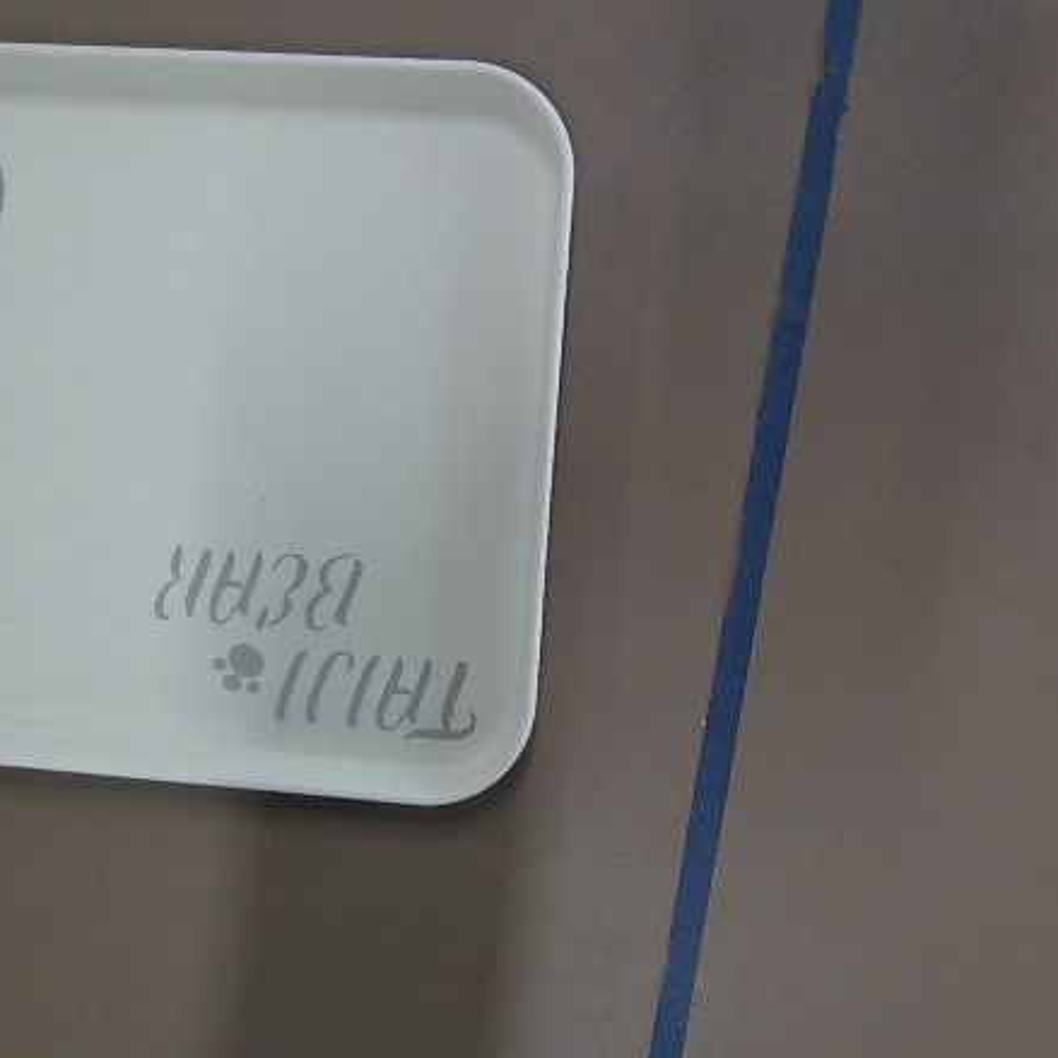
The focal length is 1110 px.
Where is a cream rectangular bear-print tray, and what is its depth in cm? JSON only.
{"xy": [194, 326], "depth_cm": 35.0}
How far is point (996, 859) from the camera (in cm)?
33.9
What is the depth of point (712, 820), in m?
0.344
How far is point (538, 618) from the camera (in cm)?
34.1
